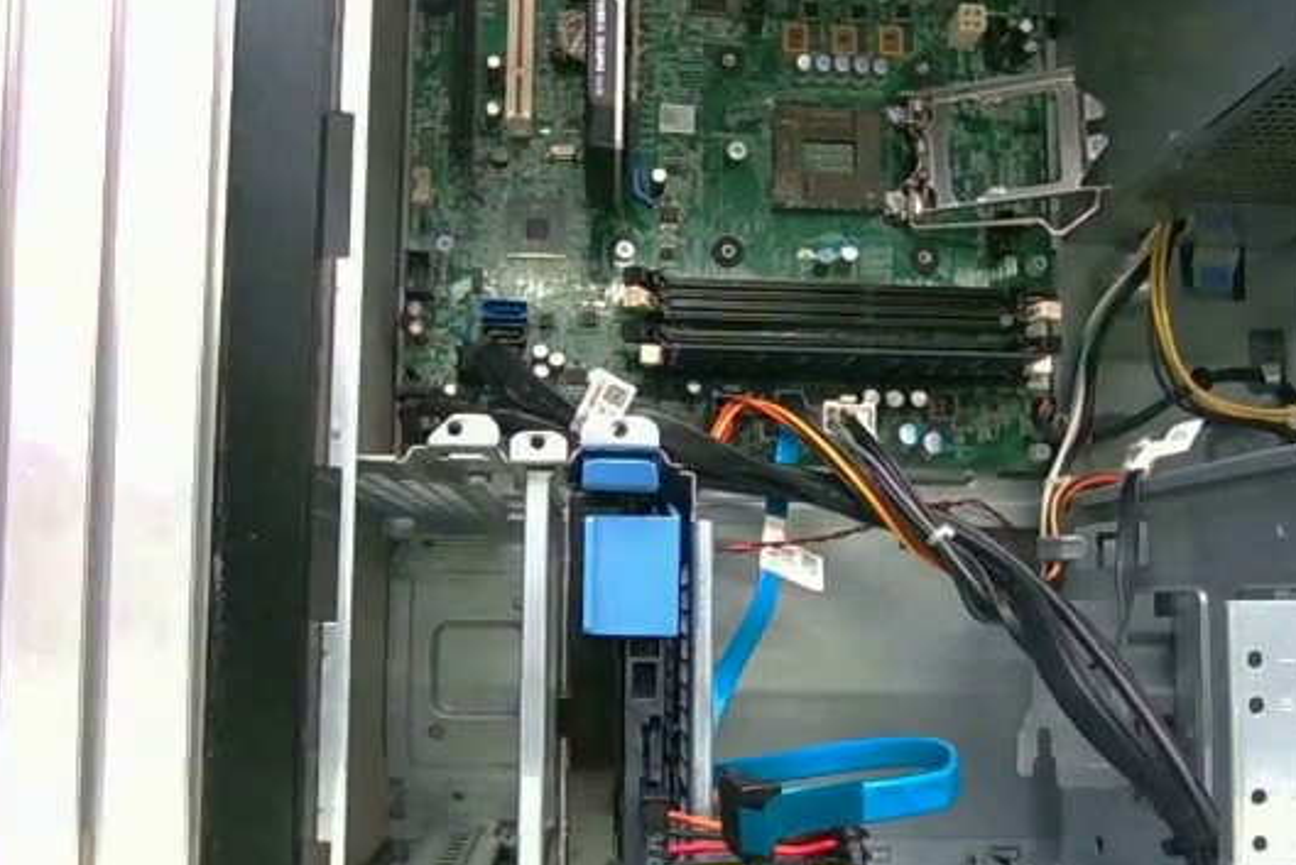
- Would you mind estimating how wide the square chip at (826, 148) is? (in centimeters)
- Looks like 4.0cm.
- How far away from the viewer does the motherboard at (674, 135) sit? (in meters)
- 0.367m or so.
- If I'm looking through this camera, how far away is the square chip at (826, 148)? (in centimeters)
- Somewhere near 36.8cm.
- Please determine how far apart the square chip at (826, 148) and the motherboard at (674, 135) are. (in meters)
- Around 0.058m.
